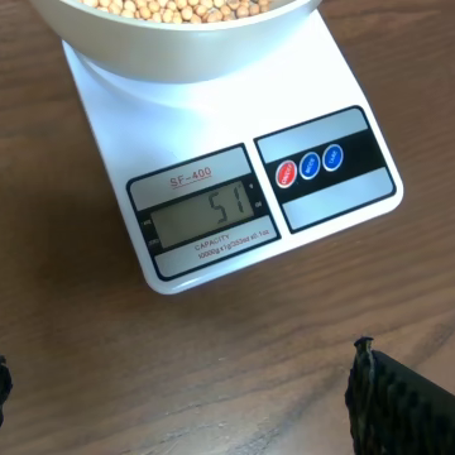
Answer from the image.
Query: Check: the scale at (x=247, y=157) lies to the left of the end effector?
(A) No
(B) Yes
Result: (A)
Query: What's the approach distance from the fingertips to the scale?
(A) 87.0 centimetres
(B) 14.5 centimetres
(C) 26.4 centimetres
(D) 47.9 centimetres
Result: (B)
